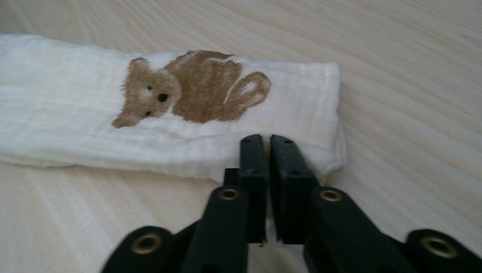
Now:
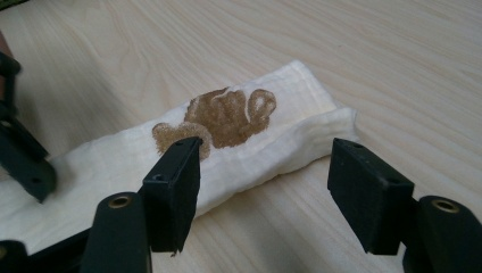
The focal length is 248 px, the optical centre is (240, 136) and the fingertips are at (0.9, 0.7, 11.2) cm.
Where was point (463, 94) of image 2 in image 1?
[463, 63]
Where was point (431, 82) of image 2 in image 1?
[426, 49]
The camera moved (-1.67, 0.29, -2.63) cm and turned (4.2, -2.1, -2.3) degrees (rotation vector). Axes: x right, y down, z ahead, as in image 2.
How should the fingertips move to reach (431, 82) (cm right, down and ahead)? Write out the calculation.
In image 1: (426, 49)
Lens distortion: small
Corrected for the turn = (426, 49) rotated by (-4.2, 2.1, 2.3) degrees = (439, 74)
Shift in x = 439 − 431 = 8 px, too small to triangulate
Estimated depth ≈ 17.6 cm
Right of the camera ≈ 13.7 cm
Down from the camera ≈ -3.9 cm
From the fingertips = (right, down, depth) − fingertips = (13.7, -3.9, 17.6) − (0.9, 0.7, 11.2) = (12.8, -4.6, 6.4) cm
Would the fingertips close on that exact spot? no
